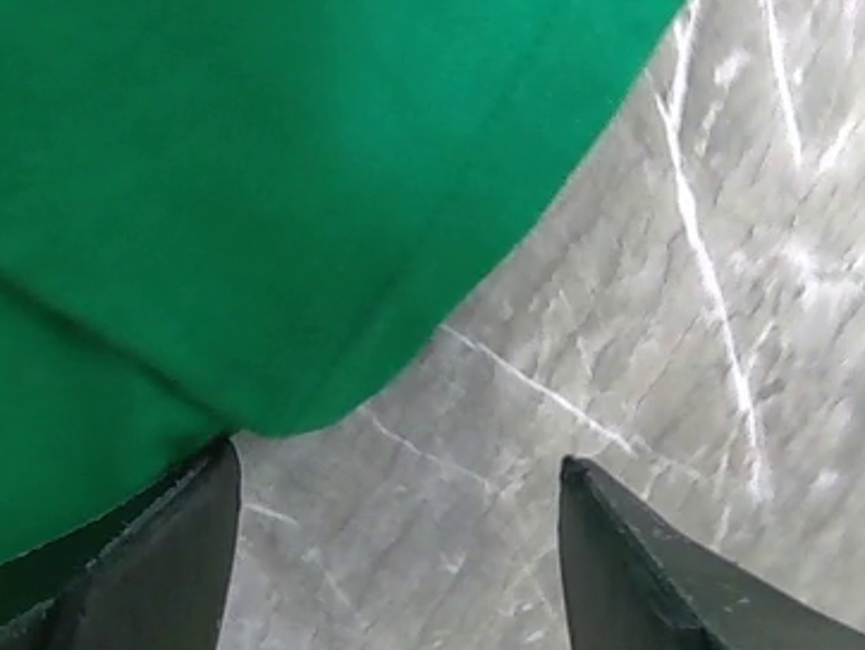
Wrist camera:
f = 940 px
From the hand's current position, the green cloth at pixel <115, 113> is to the left.
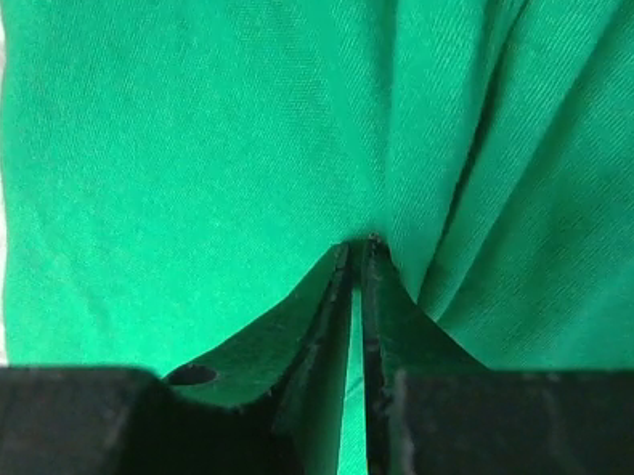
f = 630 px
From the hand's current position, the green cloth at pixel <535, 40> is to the right.
